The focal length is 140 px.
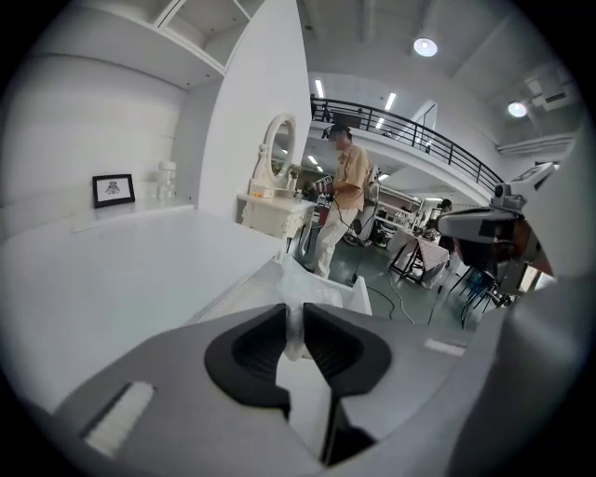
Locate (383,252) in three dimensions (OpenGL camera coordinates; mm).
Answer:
(2298, -441, -3276)

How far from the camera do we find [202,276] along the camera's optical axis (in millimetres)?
192

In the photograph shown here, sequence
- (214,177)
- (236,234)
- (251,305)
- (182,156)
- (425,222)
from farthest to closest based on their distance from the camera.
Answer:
1. (425,222)
2. (214,177)
3. (182,156)
4. (236,234)
5. (251,305)

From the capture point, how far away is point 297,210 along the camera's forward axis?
102.3 cm

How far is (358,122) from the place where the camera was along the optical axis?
3.335m

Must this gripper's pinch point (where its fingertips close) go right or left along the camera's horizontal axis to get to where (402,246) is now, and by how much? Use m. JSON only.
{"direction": "right", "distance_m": 1.980}

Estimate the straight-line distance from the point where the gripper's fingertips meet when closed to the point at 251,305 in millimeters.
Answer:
256

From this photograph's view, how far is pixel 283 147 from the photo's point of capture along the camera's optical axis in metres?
1.441

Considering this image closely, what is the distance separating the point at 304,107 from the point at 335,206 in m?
1.489

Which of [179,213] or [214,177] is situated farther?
[214,177]

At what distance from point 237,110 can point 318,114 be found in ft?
14.852

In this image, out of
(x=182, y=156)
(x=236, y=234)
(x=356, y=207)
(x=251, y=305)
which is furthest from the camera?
(x=356, y=207)

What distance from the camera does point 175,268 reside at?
0.606ft

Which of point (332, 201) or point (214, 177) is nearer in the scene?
point (214, 177)

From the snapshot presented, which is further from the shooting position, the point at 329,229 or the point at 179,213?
the point at 329,229

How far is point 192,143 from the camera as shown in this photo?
0.397m

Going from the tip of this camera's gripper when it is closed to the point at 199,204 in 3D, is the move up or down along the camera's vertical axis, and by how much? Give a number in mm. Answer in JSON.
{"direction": "up", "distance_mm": 173}

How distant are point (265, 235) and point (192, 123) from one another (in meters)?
0.528

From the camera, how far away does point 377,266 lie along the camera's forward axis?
96.86 inches

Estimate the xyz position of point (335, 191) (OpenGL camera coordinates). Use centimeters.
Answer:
(38.9, 42.4, -126.8)

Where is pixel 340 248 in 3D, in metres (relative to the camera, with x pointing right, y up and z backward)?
(1.000, -0.270, -2.979)

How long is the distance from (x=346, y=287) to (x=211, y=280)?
1.027ft

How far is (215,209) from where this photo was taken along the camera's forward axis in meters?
0.841

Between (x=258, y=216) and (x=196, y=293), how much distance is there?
36.40 inches

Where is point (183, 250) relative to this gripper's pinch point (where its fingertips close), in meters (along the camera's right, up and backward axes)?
(-0.226, 0.025, -0.124)

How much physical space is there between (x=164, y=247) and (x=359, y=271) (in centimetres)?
244.4

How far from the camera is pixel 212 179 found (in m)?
0.730
